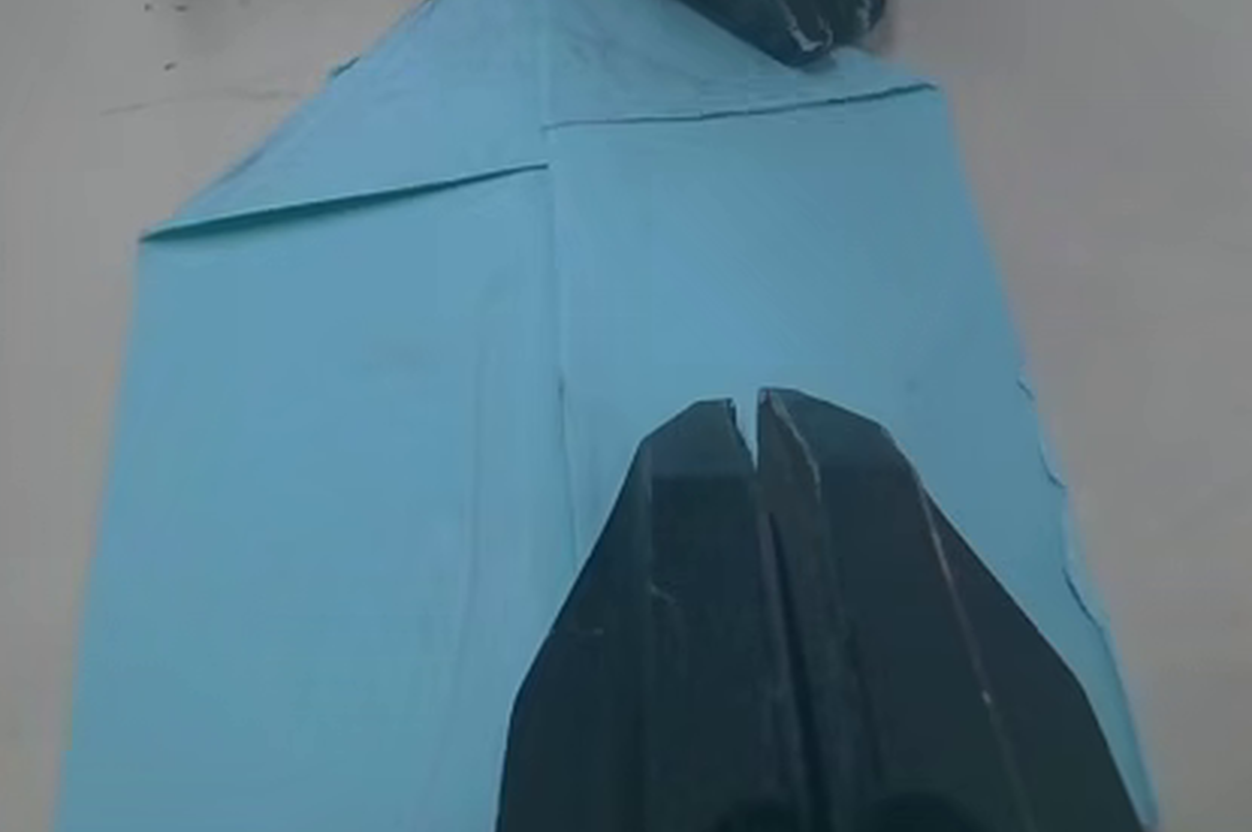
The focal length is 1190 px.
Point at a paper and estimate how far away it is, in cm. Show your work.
Location: (562, 218)
Edge pixels: (110, 484), (1012, 335)
Size in the image = √((1012 − 110)² + (484 − 335)²) = 914 px
Actual size ≈ 8.8 cm
Depth = focal length × actual size / size in the image = 1190 × 8.8 / 914 = 11.5 cm
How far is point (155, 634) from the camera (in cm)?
10.5
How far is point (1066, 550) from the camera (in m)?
0.10
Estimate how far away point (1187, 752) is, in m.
0.09
